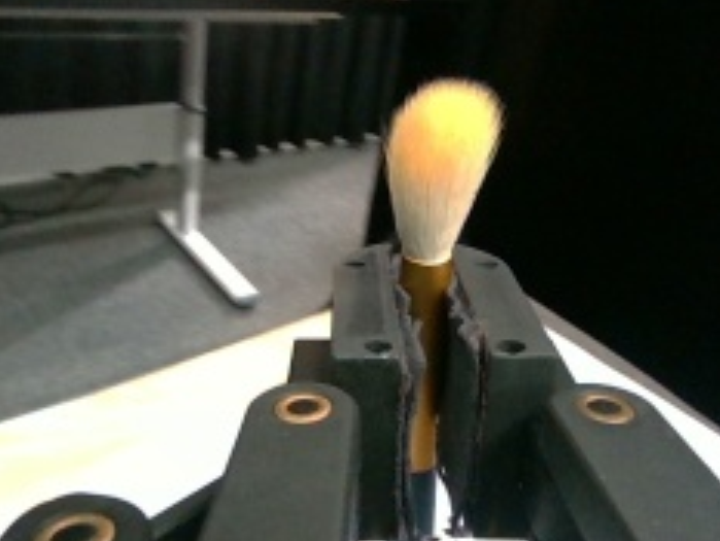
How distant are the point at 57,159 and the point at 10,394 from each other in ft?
1.97

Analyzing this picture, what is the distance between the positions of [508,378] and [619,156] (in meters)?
1.34

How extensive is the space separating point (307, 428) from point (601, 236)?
139.8 centimetres

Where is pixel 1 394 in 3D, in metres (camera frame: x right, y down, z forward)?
(-0.712, 0.246, 1.314)

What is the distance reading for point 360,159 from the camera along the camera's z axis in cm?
273.2

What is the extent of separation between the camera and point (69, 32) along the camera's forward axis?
183.1 cm

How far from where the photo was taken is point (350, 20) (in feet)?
8.22

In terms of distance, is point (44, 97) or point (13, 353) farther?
point (44, 97)

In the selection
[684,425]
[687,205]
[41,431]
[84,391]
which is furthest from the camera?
[84,391]

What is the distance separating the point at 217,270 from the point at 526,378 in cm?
170.9

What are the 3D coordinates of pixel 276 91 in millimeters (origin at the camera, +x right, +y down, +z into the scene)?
(-306, -655, 2466)

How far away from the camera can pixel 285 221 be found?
2.15 m

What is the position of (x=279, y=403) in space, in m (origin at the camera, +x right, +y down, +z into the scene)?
(-0.009, 0.014, 0.073)

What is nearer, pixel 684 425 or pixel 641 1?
pixel 684 425

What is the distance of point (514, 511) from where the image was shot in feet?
0.28

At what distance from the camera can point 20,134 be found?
1.53 m

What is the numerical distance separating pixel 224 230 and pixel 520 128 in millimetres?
963

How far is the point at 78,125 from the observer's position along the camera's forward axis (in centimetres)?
160.9

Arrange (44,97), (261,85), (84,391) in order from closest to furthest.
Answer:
(84,391), (44,97), (261,85)

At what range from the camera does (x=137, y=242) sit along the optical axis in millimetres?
1876

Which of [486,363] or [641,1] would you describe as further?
[641,1]

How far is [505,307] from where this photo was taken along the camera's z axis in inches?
3.54

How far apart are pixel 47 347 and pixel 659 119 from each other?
1.32 meters
